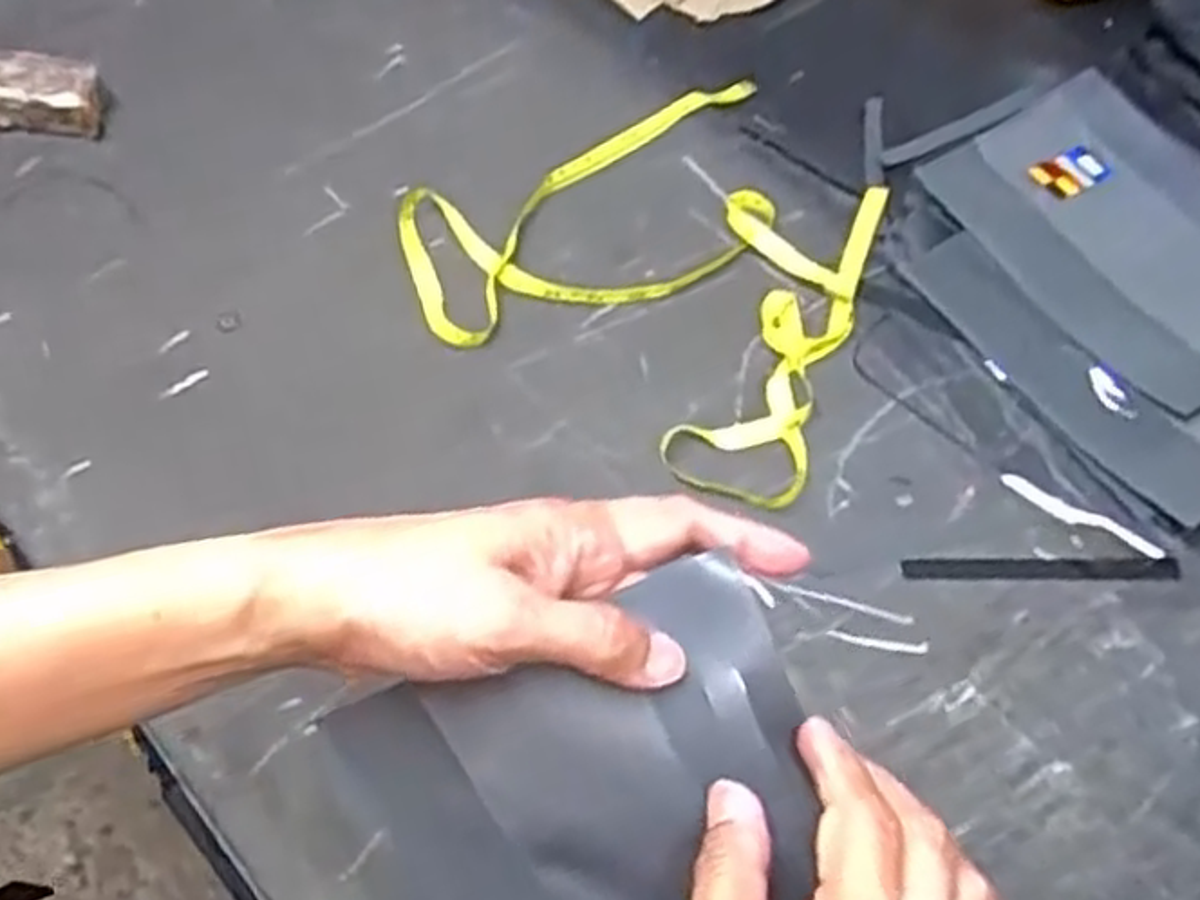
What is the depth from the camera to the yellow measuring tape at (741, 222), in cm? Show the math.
Opposite edges: (397, 209), (808, 447)
Real size parallel to the image plane ≈ 28.9 cm
Size in pixels = √((808 − 397)² + (447 − 209)²) = 475 px
Focal length ≈ 1140 px
Depth = focal length × real size / size in pixels = 1140 × 28.9 / 475 = 69.4 cm
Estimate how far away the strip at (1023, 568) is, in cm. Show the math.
Opposite edges: (900, 570), (1179, 568)
Real size parallel to the image plane ≈ 14.4 cm
Size in pixels = √((1179 − 900)² + (570 − 568)²) = 279 px
Depth = focal length × real size / size in pixels = 1140 × 14.4 / 279 = 58.8 cm
